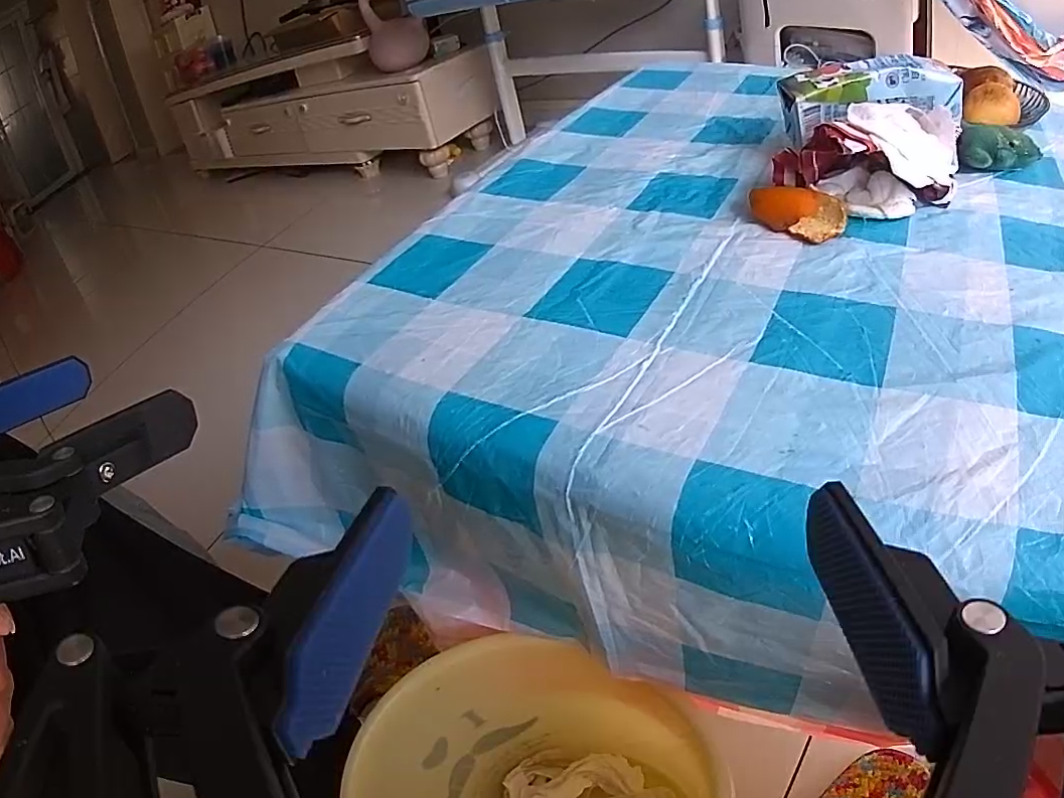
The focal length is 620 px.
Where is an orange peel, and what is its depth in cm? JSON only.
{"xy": [796, 213], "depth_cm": 31.4}
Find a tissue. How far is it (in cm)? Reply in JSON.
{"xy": [575, 782], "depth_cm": 41.2}
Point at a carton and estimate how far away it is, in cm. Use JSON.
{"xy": [821, 101], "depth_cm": 35.7}
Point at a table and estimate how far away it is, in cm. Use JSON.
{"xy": [811, 367], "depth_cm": 23.7}
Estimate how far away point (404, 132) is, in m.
1.559
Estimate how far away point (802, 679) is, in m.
0.221
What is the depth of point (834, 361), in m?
0.239
